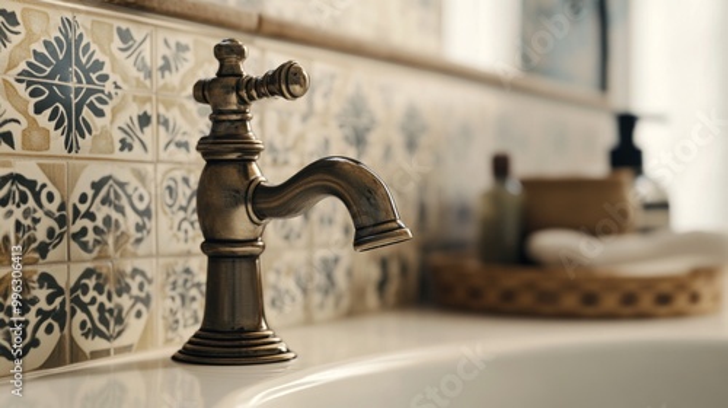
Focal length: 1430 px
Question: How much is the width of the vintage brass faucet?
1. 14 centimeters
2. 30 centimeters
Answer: 1.

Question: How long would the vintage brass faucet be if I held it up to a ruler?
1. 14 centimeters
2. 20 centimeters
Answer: 2.

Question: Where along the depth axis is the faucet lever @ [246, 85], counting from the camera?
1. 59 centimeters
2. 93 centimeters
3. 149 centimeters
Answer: 2.

